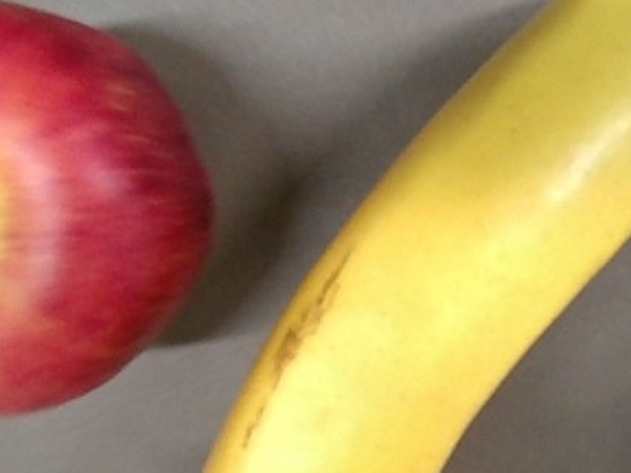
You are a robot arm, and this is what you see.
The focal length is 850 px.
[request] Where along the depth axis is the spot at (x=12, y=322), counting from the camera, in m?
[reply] 0.129 meters
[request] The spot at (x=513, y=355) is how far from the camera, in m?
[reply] 0.133 meters
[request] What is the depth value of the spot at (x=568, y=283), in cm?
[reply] 13.2 centimeters
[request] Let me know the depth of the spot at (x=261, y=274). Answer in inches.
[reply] 7.5 inches
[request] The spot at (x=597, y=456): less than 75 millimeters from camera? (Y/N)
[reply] N
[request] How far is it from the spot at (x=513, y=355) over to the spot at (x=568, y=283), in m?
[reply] 0.014 meters
